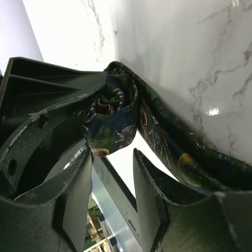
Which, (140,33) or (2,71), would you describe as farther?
(2,71)

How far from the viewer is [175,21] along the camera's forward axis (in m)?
0.105

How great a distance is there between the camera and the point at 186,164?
123 millimetres

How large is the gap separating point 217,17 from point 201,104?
0.137 ft

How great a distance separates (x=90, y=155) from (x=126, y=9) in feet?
0.321

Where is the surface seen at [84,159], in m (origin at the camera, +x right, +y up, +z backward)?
(-0.024, -0.019, -0.124)

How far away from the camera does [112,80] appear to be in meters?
0.166

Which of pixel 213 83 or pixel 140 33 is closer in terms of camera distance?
pixel 213 83

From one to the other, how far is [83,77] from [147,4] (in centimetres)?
7.6

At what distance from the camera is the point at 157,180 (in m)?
0.092

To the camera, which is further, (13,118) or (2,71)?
(2,71)

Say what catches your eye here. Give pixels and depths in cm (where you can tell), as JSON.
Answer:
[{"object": "tie", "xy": [171, 151]}, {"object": "roll", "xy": [109, 121], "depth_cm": 14.7}]

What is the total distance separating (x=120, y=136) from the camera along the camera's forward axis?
158 mm

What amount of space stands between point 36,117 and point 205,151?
9.5cm

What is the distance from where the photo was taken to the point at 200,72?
10.5 centimetres

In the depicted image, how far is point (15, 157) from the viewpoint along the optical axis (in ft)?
0.341

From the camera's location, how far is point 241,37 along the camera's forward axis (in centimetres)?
8.0

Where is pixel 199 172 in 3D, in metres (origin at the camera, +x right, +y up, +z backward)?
(0.039, -0.025, -0.116)
